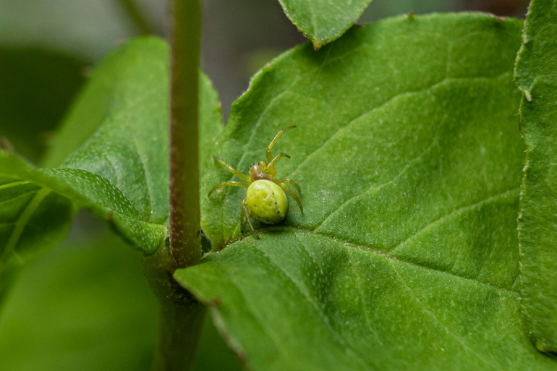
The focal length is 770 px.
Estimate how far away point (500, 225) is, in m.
0.085
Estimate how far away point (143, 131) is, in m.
0.095
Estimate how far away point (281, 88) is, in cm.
8.9
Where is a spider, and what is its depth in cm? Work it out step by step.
Location: (262, 189)
Edges: (258, 238), (280, 131)
Size in the image = sqrt((280 - 258)^2 + (238 - 131)^2) = 109 px
Actual size: about 1.3 cm
Depth = focal length * actual size / size in the image = 770 * 1.3 / 109 = 9.2 cm
